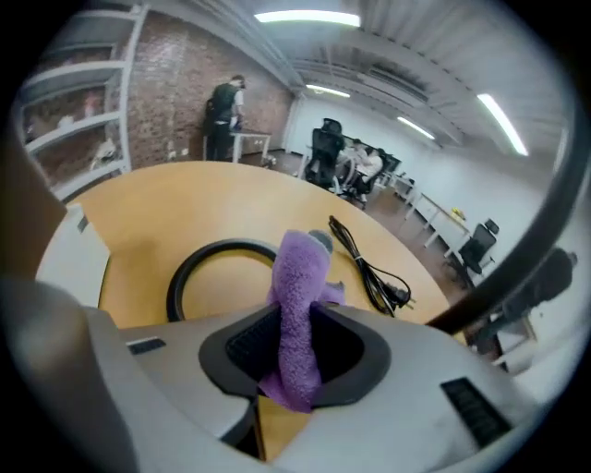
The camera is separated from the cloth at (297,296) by 94 mm.
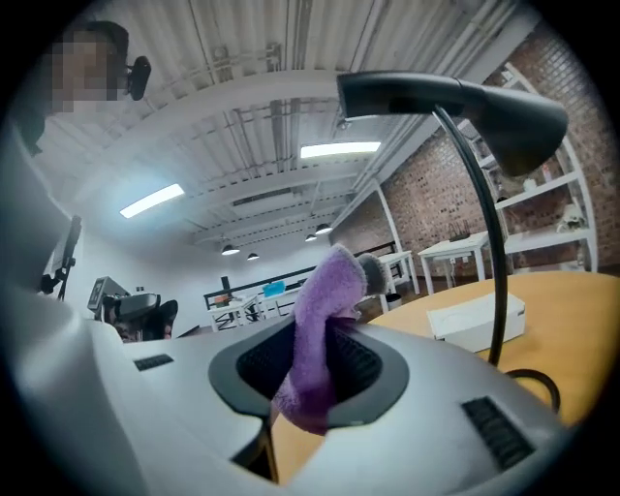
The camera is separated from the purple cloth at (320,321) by 95 mm.
